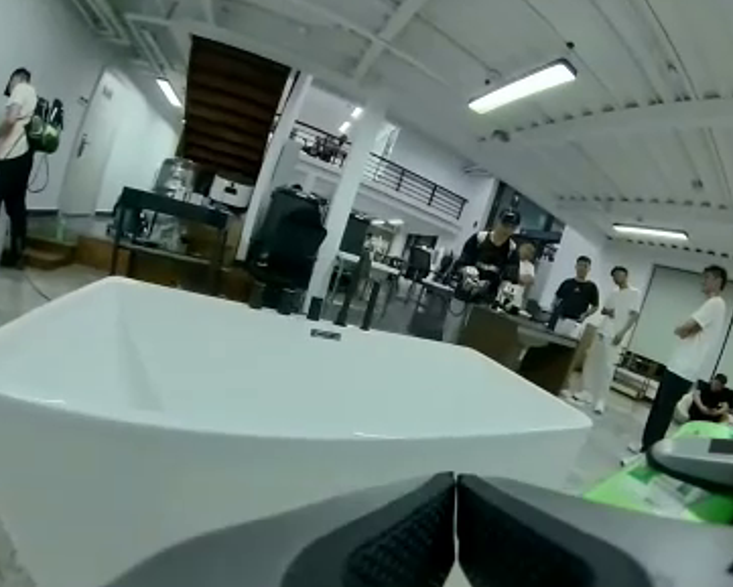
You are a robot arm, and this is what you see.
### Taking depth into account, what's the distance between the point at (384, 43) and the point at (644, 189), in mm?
It comes to 3564 mm.

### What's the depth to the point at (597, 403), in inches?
Looks like 104.5 in.

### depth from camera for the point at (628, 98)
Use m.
It's roughly 1.787 m from the lens.

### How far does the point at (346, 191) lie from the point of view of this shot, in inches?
Around 139.5 in.

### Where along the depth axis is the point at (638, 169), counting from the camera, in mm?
Its depth is about 2612 mm.

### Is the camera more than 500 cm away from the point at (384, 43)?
No

